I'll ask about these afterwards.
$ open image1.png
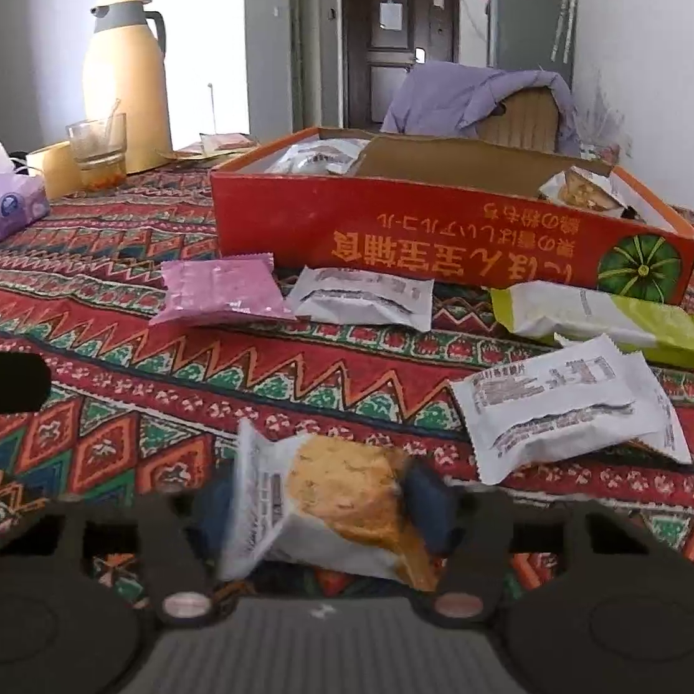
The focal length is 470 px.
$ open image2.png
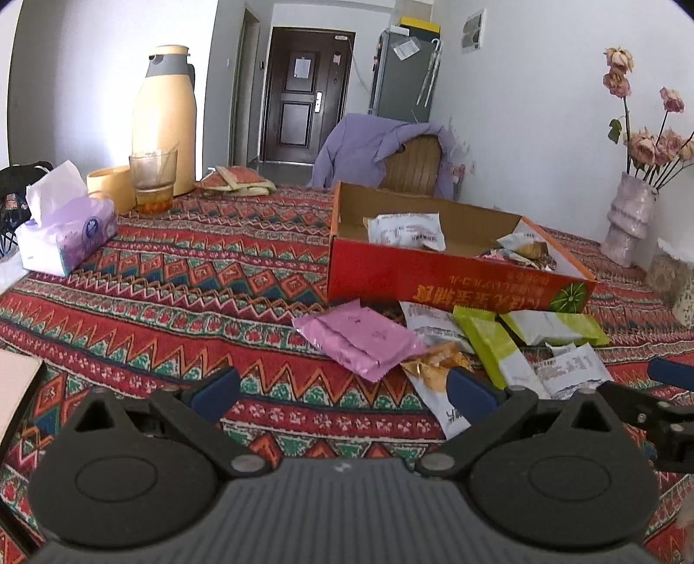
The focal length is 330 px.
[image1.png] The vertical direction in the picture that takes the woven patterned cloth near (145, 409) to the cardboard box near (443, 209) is up.
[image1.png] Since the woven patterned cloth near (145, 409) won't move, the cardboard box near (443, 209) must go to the left in the image to meet it.
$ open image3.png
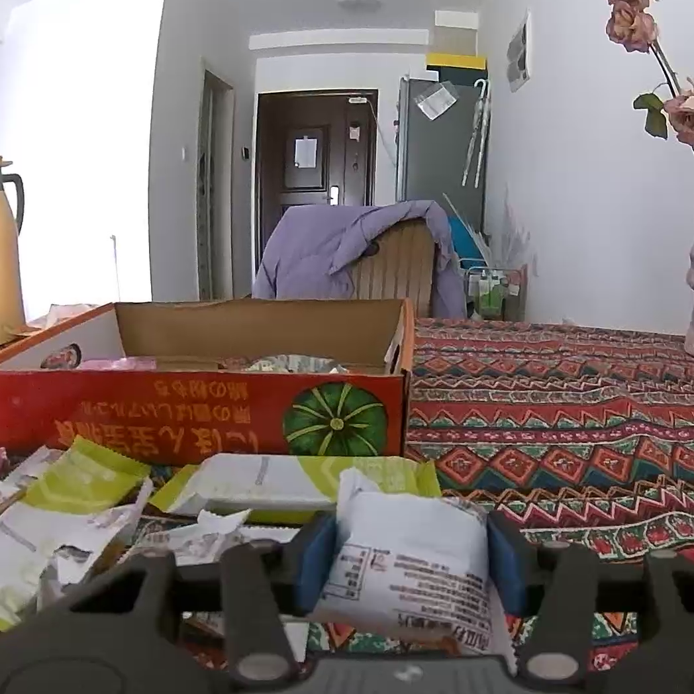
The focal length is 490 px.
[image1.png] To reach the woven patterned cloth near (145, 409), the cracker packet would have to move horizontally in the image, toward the left.
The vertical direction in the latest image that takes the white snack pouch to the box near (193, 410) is up.
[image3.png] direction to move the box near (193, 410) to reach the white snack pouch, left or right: right
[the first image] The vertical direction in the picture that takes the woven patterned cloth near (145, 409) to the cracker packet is up.
